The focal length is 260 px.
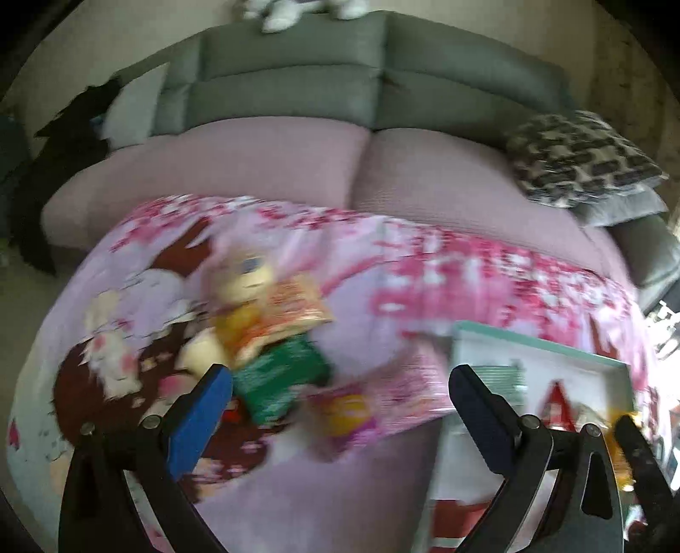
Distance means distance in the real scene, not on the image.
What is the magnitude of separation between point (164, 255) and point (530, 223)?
0.583 m

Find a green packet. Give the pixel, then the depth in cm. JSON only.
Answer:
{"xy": [279, 379], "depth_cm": 18.2}

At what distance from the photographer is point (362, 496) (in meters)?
0.148

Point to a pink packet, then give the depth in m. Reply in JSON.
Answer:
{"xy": [353, 409], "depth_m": 0.156}

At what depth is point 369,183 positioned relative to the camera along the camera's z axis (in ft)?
1.482

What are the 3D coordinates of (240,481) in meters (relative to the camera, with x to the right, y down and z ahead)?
(-0.075, 0.142, 0.150)

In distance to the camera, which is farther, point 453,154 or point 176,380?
point 453,154

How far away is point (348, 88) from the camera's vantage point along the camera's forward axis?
674 millimetres

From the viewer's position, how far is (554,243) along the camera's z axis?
34.7cm

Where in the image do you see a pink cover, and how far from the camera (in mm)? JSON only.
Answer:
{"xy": [298, 162], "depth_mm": 481}

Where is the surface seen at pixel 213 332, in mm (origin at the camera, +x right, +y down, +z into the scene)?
(-105, 34, 200)

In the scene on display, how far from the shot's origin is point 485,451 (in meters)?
0.068

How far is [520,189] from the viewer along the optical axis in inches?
16.81

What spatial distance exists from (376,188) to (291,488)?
1.450ft

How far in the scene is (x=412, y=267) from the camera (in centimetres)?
28.7

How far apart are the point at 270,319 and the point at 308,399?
68 mm

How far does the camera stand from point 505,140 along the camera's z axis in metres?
0.554

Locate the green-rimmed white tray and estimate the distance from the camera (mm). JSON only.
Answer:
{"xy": [531, 340], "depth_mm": 202}

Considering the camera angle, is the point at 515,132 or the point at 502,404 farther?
the point at 515,132

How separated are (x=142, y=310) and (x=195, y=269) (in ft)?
0.259

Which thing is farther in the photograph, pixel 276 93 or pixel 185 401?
pixel 276 93
